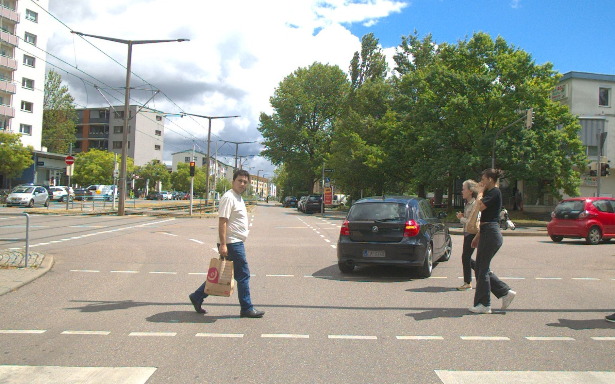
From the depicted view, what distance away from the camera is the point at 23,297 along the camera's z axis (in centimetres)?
763

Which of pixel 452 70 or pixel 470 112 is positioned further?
pixel 452 70

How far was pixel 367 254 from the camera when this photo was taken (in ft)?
31.4

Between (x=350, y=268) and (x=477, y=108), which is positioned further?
(x=477, y=108)

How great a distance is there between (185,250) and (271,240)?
13.5 ft

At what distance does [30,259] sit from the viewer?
383 inches

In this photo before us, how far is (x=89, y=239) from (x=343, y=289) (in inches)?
423

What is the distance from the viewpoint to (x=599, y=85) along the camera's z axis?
1611 inches

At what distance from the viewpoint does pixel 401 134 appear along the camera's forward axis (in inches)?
1730

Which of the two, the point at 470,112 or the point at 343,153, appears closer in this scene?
the point at 470,112

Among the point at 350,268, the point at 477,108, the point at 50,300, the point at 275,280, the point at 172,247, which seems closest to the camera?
the point at 50,300

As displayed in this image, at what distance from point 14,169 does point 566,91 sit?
151ft

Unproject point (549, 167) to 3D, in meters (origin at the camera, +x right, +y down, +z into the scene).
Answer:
(14.75, -1.42, 33.24)

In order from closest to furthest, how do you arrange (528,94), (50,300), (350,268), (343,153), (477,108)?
1. (50,300)
2. (350,268)
3. (528,94)
4. (477,108)
5. (343,153)

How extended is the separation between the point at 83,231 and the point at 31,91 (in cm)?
5861

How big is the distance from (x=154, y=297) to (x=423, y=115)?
31.4 m

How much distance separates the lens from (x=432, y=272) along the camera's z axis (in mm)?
9701

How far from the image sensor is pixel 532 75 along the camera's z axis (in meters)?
36.1

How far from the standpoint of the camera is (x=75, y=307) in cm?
709

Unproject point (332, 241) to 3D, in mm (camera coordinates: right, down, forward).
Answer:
(800, 1504, 17401)

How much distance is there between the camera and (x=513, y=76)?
34352mm

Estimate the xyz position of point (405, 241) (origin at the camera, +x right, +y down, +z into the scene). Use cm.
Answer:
(169, 81, 940)

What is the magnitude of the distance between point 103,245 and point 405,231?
348 inches
